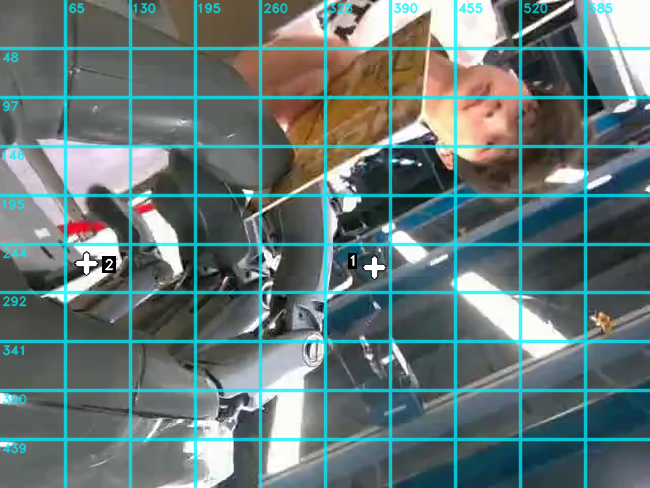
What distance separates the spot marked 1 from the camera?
5.0 m

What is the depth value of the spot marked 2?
1.4 m

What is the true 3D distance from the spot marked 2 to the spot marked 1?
3.9 m

